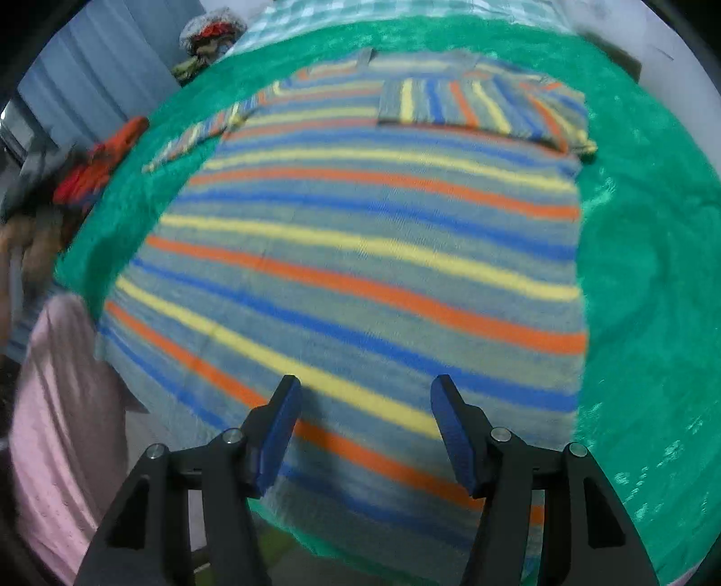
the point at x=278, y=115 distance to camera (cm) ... 24
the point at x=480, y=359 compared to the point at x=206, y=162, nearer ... point at x=480, y=359
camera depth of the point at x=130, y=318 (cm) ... 18
